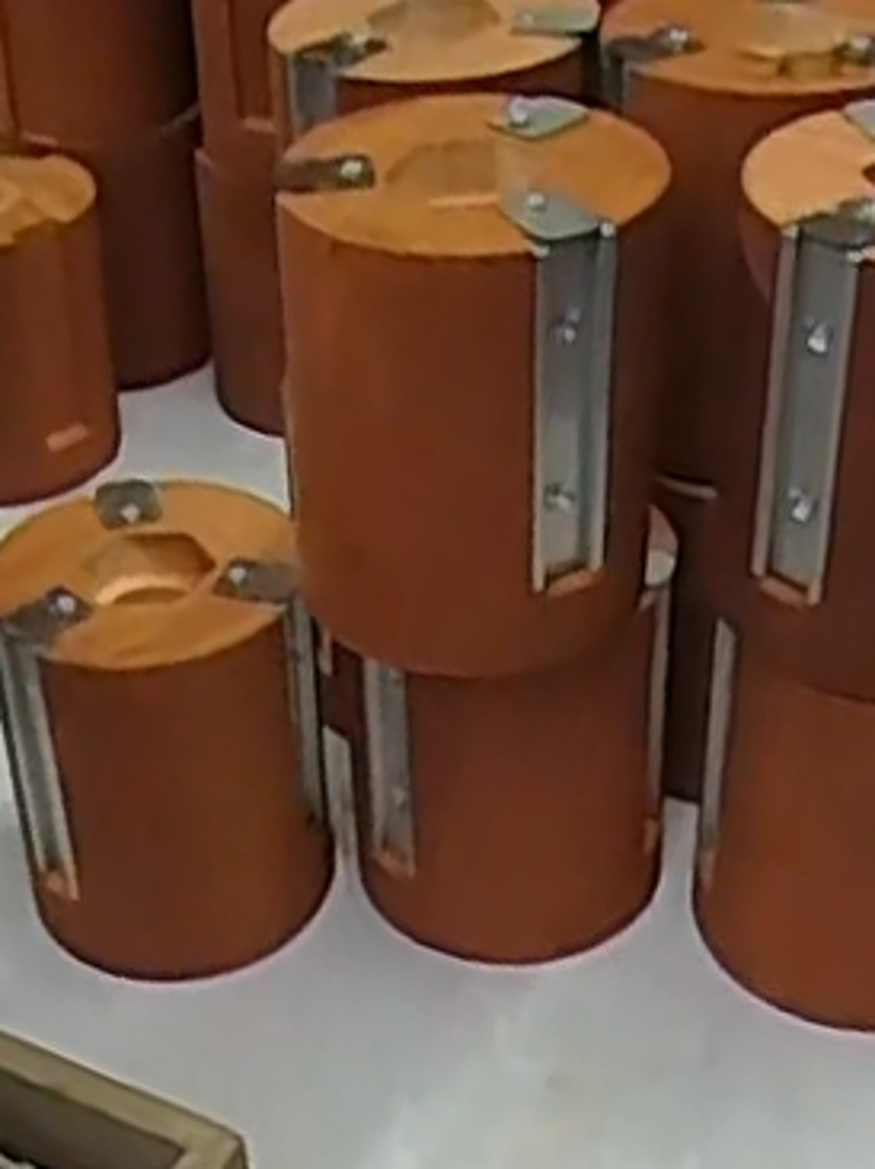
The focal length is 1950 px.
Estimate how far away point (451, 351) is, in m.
0.38
